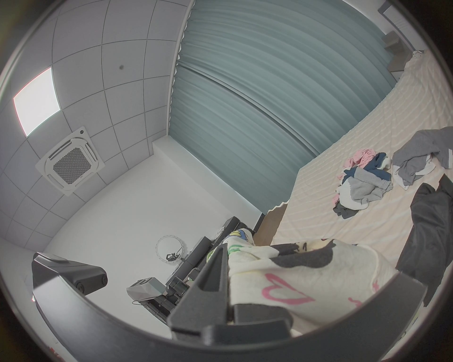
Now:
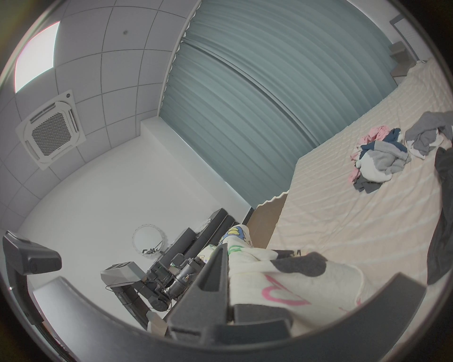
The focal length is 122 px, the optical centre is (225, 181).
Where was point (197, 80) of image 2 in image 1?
[198, 101]
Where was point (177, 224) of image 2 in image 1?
[194, 234]
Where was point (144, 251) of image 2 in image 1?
[167, 256]
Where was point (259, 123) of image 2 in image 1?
[259, 137]
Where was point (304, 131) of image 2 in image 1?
[303, 142]
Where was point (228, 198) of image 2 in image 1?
[239, 206]
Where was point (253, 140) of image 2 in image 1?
[256, 153]
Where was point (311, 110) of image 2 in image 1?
[307, 121]
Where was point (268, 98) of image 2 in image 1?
[264, 114]
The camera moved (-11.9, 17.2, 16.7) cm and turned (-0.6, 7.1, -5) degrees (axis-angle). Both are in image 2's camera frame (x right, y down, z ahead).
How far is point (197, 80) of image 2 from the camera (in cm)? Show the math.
Match in image 1: (198, 101)
Lens distortion: too large to triangulate
Estimated depth ≈ 150.3 cm
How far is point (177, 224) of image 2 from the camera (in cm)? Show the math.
Match in image 1: (194, 234)
Lens distortion: small
Corrected for the turn = (194, 234) rotated by (0.6, -7.1, 5) degrees = (173, 231)
Shift in y = 231 - 224 = 7 px, too small to triangulate
Estimated depth ≈ 194.7 cm
